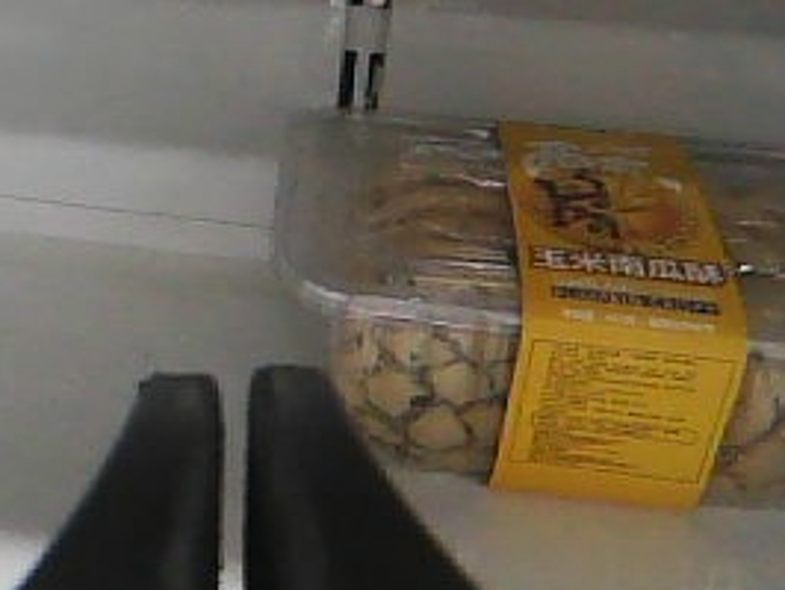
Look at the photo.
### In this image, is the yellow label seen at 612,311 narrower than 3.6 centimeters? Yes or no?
no

